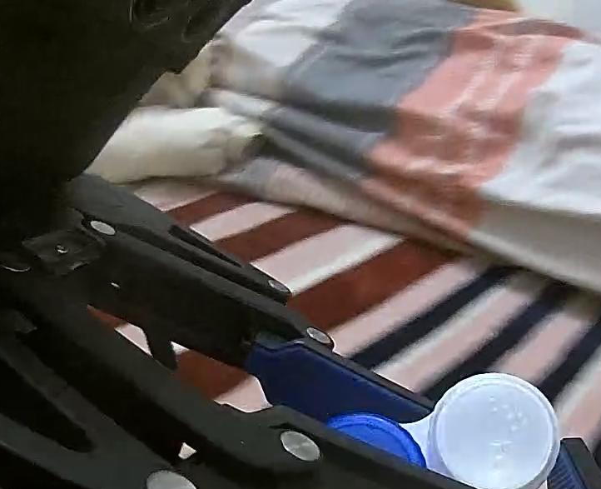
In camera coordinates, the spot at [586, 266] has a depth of 18.3 in.
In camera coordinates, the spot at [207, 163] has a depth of 29.4 in.
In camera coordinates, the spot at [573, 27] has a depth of 25.2 in.
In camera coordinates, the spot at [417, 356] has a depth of 17.2 in.
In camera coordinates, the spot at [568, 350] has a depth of 16.8 in.
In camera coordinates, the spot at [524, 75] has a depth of 23.6 in.
